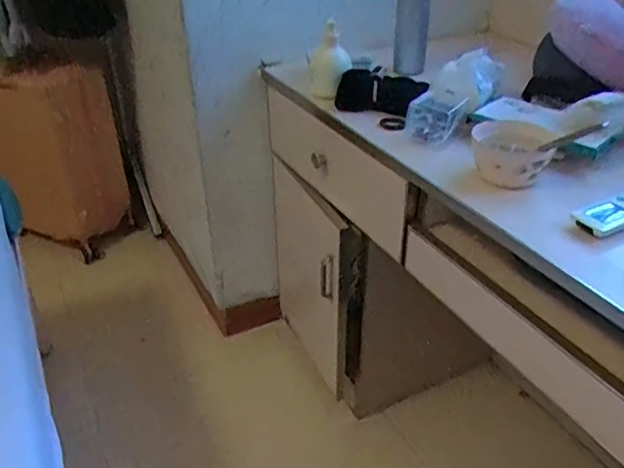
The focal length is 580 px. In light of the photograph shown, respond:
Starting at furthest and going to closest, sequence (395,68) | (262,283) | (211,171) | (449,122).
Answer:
1. (262,283)
2. (211,171)
3. (395,68)
4. (449,122)

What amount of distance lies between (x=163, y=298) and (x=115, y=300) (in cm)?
13.3

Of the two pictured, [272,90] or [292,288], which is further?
[292,288]

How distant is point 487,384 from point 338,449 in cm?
38.2

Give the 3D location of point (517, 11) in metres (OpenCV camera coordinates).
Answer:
(0.542, -0.589, 1.537)

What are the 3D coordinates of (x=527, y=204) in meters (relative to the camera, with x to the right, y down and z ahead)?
(0.288, -0.040, 0.780)

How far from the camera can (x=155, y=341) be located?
1.616m

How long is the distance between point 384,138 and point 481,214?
27.6cm

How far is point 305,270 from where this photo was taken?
1.618 meters

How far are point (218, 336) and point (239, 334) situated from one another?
0.193 ft

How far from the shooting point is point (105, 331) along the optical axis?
160.3 cm

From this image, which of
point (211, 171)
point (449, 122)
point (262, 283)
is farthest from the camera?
point (262, 283)

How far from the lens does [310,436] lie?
4.617 ft

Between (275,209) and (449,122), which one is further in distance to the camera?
(275,209)

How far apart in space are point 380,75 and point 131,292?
1002 mm

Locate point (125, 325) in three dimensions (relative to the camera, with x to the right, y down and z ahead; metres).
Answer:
(-0.520, 0.254, 1.620)

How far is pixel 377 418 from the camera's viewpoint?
1.377 meters

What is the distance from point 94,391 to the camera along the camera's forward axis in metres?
1.567

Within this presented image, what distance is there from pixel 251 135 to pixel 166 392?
0.733 m

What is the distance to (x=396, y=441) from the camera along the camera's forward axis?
1.356 metres

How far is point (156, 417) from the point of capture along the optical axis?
1.593m

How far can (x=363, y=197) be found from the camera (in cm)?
151.1
